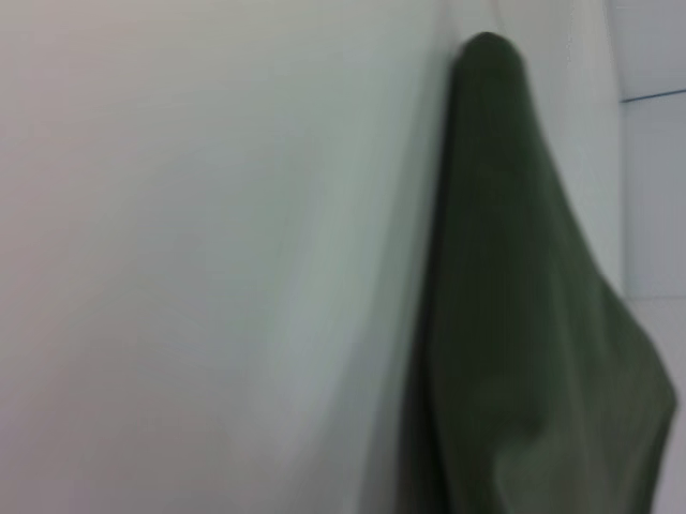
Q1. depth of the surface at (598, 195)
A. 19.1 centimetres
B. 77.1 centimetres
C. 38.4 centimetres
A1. B. 77.1 centimetres

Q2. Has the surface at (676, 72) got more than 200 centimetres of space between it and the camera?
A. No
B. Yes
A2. A. No

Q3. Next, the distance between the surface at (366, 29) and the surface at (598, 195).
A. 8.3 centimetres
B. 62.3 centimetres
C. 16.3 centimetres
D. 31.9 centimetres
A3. B. 62.3 centimetres

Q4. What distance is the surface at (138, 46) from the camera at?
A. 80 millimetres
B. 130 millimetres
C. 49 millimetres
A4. B. 130 millimetres

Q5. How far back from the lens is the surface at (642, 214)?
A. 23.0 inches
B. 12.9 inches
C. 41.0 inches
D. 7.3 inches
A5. C. 41.0 inches

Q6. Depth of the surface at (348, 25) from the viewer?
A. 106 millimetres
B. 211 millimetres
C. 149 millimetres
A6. B. 211 millimetres

